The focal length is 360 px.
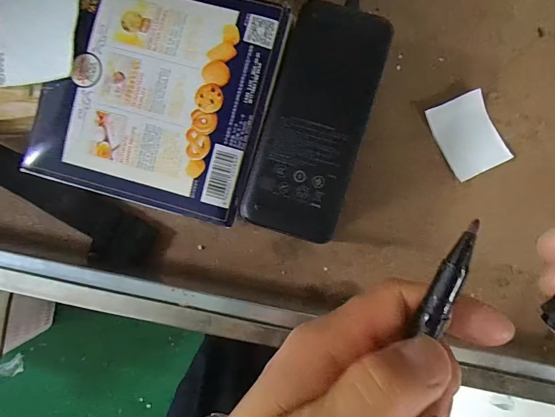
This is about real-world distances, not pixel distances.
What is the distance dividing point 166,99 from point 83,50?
53 mm

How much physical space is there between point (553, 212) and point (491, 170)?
0.166 feet

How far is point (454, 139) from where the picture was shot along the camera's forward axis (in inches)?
9.50

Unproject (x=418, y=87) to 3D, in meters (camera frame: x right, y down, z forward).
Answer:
(0.097, -0.082, 0.246)

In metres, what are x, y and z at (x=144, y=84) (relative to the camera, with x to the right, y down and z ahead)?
(-0.072, -0.067, 0.197)

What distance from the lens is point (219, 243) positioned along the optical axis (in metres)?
0.25

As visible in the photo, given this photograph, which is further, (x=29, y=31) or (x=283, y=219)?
(x=29, y=31)

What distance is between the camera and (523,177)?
240mm

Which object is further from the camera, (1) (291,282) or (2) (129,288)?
(1) (291,282)

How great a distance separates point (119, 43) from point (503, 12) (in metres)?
0.25

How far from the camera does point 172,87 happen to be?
19.5cm

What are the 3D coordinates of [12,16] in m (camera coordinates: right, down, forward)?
(-0.159, -0.116, 0.220)

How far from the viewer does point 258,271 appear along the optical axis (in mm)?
244

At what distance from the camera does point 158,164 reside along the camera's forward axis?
0.20 meters

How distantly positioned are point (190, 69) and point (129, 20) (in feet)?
0.14

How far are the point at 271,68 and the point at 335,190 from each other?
0.08 meters

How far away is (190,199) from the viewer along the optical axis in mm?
198

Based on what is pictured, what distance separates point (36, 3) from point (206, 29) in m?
0.11

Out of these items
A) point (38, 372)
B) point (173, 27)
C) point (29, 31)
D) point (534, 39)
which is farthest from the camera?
point (38, 372)

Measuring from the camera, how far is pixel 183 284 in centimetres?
24.0

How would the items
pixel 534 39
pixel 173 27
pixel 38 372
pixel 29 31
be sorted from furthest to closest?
pixel 38 372, pixel 534 39, pixel 29 31, pixel 173 27

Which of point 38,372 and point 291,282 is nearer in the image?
point 291,282

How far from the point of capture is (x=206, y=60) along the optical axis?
195 millimetres
